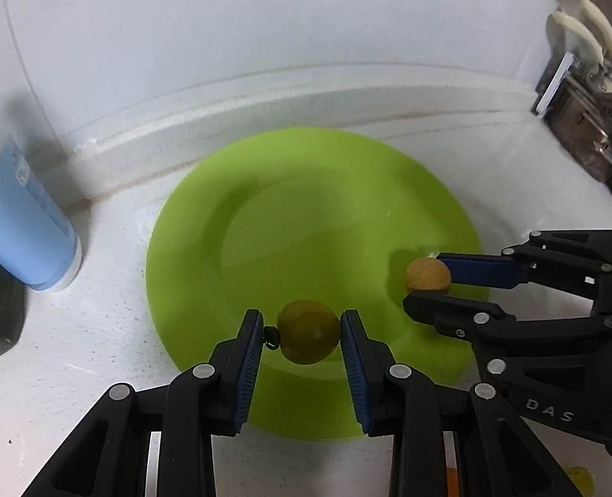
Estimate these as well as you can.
If I'm looking through this camera, how far away is the point at (291, 299) in centimetres? Answer in JSON. -> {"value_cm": 16.5}
How far off is the point at (537, 265) from whoever took this picture in centimetres? Answer in JSON. -> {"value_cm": 11.7}
Give the depth of the point at (368, 349) relative to the camera. Report lengths in centimetres. Answer in JSON. -> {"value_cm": 9.0}
